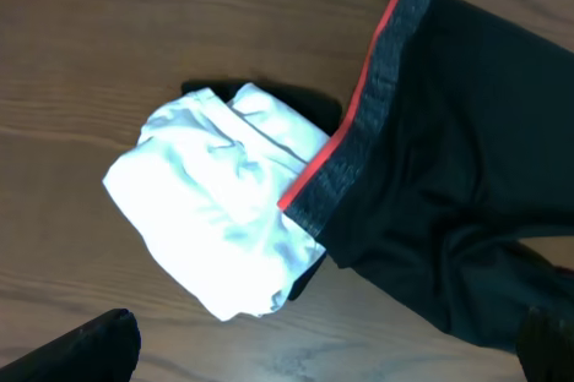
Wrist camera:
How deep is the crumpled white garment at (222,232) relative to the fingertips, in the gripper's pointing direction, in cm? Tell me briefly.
24.9 cm ahead.
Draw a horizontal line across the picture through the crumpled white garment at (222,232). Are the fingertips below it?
Yes.
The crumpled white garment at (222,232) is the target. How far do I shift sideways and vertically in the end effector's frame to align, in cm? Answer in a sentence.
You'd move 10.0 cm left and 13.2 cm down.
